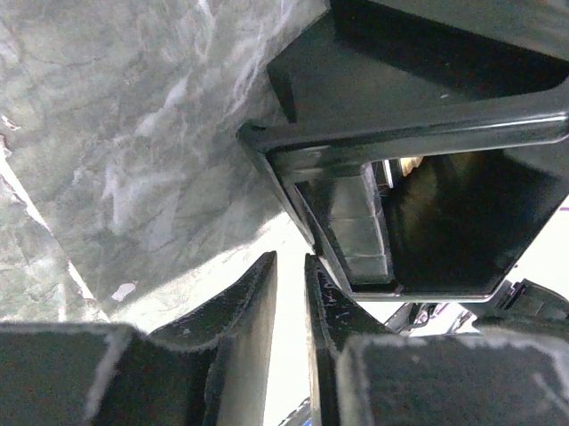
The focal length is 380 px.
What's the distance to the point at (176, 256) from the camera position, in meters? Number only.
0.133
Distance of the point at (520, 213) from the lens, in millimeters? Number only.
166
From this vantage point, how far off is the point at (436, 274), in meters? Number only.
0.165
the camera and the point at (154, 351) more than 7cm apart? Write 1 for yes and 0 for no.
0
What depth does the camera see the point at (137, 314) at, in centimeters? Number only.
13.5
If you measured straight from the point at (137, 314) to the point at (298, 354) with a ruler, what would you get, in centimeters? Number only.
16.2
